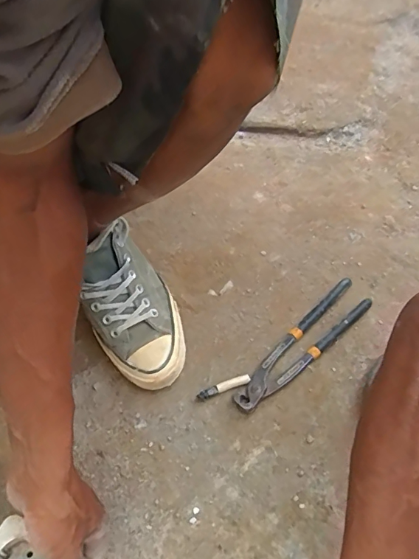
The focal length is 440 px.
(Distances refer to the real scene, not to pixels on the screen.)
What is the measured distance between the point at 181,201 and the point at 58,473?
41.7 centimetres

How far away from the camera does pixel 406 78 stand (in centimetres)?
83.0

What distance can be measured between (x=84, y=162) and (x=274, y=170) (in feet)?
1.429

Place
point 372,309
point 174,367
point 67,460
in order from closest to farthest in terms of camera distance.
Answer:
point 67,460 < point 174,367 < point 372,309

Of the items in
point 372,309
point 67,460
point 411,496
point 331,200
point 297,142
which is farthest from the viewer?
point 297,142

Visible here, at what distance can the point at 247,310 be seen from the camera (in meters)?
0.574

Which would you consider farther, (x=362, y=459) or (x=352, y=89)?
(x=352, y=89)

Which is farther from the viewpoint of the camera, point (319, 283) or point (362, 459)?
point (319, 283)

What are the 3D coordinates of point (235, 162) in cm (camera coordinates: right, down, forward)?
(4.2, -18.6, 69.5)

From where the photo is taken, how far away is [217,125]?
0.824ft

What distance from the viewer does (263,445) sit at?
49.9 cm

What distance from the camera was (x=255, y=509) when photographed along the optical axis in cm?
46.9

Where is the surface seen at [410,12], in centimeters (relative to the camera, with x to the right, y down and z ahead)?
(42.6, -56.7, 92.7)

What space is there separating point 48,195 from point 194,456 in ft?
1.096

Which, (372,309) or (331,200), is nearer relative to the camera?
(372,309)

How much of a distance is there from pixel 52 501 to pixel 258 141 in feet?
1.961

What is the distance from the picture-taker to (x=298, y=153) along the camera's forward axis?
70.7 cm

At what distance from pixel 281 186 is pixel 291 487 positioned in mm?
418

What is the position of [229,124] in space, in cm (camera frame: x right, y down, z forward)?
(1.2, -9.2, 26.1)

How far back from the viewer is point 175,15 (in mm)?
194

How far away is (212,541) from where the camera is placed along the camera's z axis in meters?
0.452

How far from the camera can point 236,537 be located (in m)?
0.455

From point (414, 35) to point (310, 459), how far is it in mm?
885
